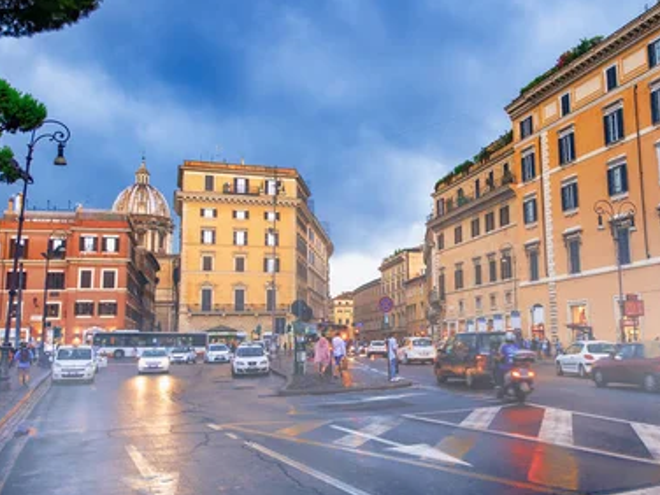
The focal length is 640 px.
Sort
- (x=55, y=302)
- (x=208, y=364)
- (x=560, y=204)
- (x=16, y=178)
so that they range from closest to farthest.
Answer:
(x=16, y=178) → (x=560, y=204) → (x=208, y=364) → (x=55, y=302)

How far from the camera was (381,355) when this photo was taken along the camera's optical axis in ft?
173

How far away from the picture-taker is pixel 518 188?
47494mm

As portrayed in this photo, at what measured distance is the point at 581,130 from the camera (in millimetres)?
40264

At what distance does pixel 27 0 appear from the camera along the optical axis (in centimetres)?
1545

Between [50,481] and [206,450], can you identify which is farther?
[206,450]

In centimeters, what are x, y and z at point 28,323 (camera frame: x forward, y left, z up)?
(7636, 3355, -862)

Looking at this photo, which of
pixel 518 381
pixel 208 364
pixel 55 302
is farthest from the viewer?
pixel 55 302

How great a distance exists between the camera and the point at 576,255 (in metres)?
40.5

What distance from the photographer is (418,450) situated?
29.7 ft

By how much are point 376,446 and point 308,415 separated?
4.95m

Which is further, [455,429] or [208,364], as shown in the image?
[208,364]

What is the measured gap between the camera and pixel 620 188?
36288mm

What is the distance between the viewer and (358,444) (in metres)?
9.77

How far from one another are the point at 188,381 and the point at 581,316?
24.7 metres

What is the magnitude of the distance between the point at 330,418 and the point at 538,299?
34.3 m

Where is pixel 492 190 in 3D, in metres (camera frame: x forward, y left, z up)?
(51.46, -13.45, 4.72)

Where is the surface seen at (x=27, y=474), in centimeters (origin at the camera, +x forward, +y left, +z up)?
(863, 381, -290)

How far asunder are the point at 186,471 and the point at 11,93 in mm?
27168

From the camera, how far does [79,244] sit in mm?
76487

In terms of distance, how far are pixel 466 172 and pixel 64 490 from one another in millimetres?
54337

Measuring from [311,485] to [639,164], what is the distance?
33672mm

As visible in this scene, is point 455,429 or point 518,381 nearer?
point 455,429
